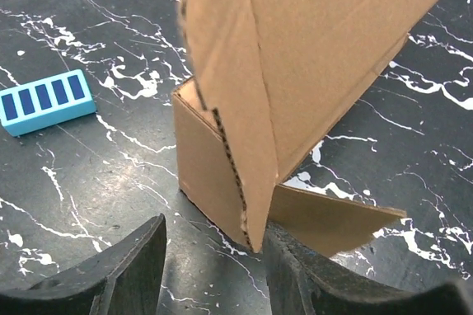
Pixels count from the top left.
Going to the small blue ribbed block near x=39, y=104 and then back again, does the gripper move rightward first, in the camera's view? no
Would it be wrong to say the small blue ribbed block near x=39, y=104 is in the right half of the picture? yes
